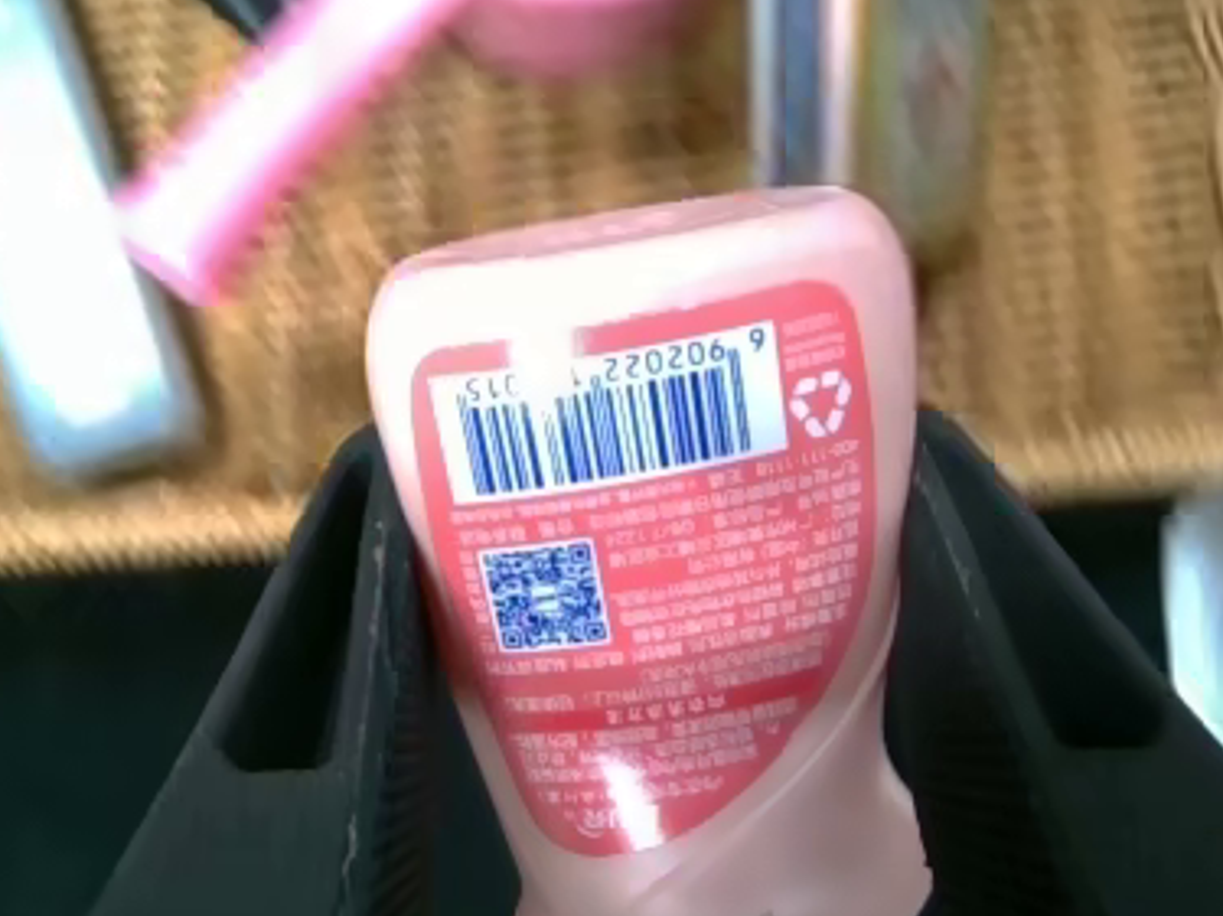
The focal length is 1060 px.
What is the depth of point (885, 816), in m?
0.109
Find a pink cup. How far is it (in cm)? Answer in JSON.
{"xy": [552, 17], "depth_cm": 19.3}
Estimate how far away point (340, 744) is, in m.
0.079
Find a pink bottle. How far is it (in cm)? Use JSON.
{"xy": [647, 363], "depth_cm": 9.2}
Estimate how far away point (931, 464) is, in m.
0.104
